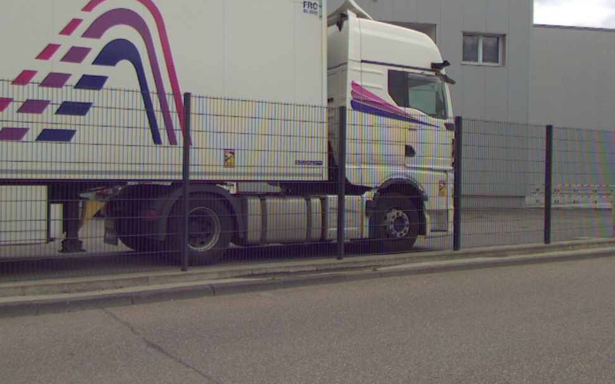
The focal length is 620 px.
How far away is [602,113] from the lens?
38.7 metres

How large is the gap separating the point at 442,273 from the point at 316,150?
244 cm

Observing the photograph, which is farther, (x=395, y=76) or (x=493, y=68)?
(x=493, y=68)

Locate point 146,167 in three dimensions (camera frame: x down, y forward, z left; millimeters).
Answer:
(-302, 7996, 2117)

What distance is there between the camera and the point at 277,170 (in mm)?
9238

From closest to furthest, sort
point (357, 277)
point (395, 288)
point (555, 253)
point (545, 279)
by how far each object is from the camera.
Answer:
point (395, 288)
point (357, 277)
point (545, 279)
point (555, 253)

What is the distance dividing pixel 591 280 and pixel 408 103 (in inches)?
145

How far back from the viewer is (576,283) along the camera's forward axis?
8.98 m

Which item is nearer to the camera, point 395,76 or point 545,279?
point 545,279

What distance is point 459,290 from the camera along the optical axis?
800cm

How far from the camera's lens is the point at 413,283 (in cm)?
816

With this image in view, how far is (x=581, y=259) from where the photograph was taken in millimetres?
11076

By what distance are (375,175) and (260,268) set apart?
302 centimetres

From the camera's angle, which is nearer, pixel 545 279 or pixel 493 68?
pixel 545 279

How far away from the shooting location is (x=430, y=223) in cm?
1136

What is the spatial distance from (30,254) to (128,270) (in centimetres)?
256

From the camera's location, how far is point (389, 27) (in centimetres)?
1073

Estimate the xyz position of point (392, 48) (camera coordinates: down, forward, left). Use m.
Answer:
(-2.33, 10.71, -1.38)

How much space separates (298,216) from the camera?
948cm

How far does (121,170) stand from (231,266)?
6.18ft

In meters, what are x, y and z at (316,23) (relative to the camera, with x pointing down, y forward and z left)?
(-2.48, 9.60, -0.12)

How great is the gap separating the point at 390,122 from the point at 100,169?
498 centimetres

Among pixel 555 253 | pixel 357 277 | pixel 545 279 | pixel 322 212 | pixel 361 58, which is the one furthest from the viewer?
pixel 555 253
